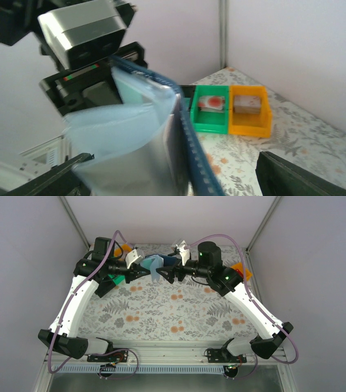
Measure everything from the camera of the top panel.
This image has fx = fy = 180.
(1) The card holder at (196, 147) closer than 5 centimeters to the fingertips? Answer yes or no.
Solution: yes
